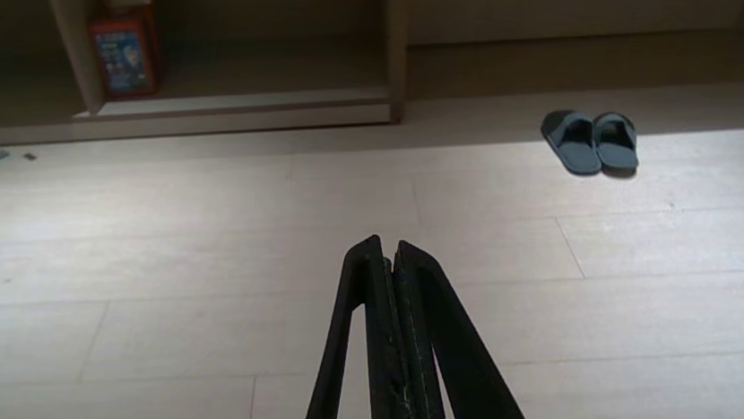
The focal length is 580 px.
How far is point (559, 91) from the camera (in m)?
1.64
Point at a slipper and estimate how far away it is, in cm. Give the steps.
Pixel: (567, 126)
Edges: (551, 147), (594, 139)
Apparent size = sqrt((594 - 551)^2 + (147 - 139)^2) = 44 px
True size ≈ 10.4 cm
Depth = focal length * true size / apparent size = 580 * 10.4 / 44 = 137.1 cm
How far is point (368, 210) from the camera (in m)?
1.26
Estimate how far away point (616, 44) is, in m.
1.86
